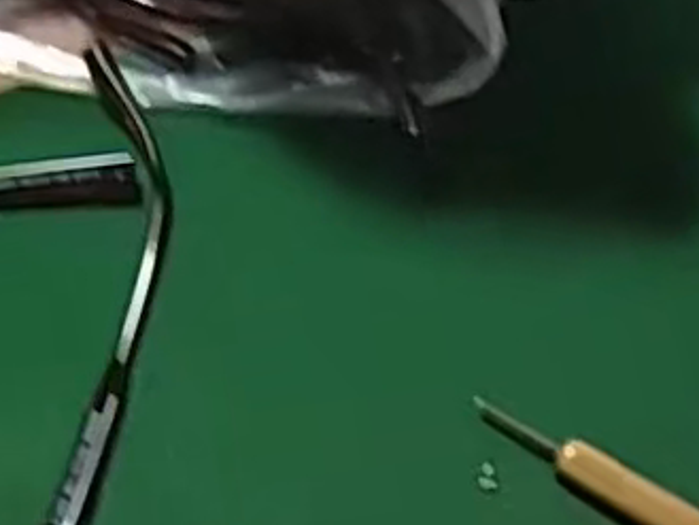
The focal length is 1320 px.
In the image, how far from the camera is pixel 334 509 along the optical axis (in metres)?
0.295

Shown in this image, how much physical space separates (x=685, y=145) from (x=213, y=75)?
117 millimetres

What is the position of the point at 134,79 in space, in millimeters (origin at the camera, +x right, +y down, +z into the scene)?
(-54, -46, 330)

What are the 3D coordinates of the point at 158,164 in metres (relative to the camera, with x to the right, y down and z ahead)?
(-0.047, -0.024, 0.321)

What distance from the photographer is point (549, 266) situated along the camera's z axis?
0.329 m

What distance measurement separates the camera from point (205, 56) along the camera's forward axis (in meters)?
0.340

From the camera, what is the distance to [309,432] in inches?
11.89

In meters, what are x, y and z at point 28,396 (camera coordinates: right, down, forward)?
(-0.074, 0.031, 0.298)

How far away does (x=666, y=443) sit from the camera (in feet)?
1.032

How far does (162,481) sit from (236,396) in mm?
26

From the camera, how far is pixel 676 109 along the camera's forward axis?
1.146ft

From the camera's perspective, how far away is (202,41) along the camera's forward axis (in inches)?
13.48

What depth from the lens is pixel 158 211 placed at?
317 millimetres

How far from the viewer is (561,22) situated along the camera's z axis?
34.6 centimetres
